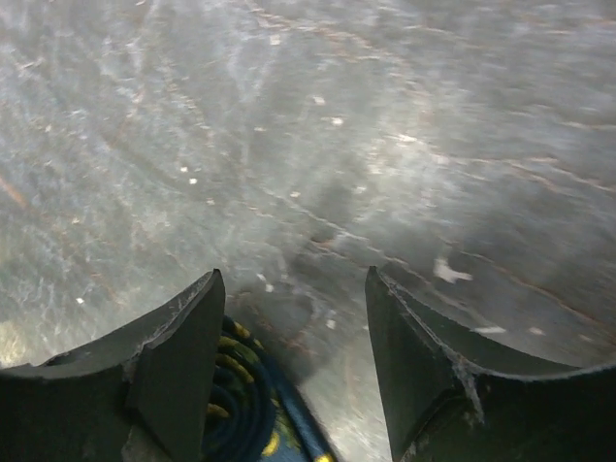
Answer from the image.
How far away from the viewer does point column 254, row 110 sit, in millimetres?
168 mm

What is the distance between the camera and point column 233, row 36, in millimetres?
167 mm

Given 200 mm, is point column 71, row 368 nearer the camera than that? (yes/no)
yes

If I'm looking through this camera, how far away is point column 585, row 279, in millimetres?
121 mm

Range to point column 85, row 286, in millimetres?
254 mm

Find the real distance, not the image one, between point column 233, row 36 and point column 585, row 279. Measure in millimetres.
150 mm

What's the distance to point column 591, row 37 from the camera position, in millimetres?
111 mm

